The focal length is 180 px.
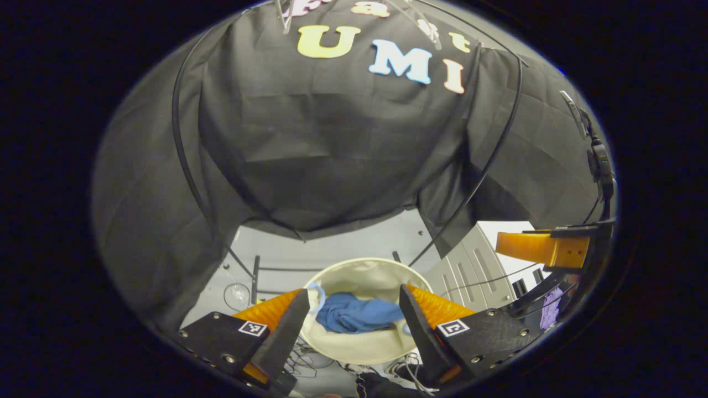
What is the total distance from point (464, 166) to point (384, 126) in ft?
2.353

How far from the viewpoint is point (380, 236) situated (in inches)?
44.34

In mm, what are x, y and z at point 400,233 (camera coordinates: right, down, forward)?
(327, 247, 1164)

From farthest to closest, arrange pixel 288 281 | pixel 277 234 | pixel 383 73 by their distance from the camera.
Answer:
pixel 277 234 → pixel 288 281 → pixel 383 73

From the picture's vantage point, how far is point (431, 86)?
66.7 centimetres

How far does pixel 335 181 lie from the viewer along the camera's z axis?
985 mm

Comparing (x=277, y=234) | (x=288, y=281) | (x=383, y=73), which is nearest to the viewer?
(x=383, y=73)

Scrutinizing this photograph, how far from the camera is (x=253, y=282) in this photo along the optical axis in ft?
2.412

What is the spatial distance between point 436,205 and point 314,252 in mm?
1017

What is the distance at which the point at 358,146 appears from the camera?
862 millimetres

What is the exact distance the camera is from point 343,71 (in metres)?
0.598

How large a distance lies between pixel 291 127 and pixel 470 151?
1104mm

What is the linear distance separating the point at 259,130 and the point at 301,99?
25.9cm

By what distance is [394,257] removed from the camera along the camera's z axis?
1.012 meters

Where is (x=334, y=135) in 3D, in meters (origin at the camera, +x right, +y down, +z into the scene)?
(-0.089, -0.368, 0.806)

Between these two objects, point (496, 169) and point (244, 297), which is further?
point (496, 169)

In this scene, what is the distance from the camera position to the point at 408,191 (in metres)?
1.170

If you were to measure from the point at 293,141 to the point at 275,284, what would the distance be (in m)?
0.833

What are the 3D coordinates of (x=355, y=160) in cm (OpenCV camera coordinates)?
(1.8, -25.0, 91.7)

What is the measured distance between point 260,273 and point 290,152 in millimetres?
749

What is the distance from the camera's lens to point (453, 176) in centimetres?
115.8

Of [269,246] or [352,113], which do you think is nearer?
[352,113]
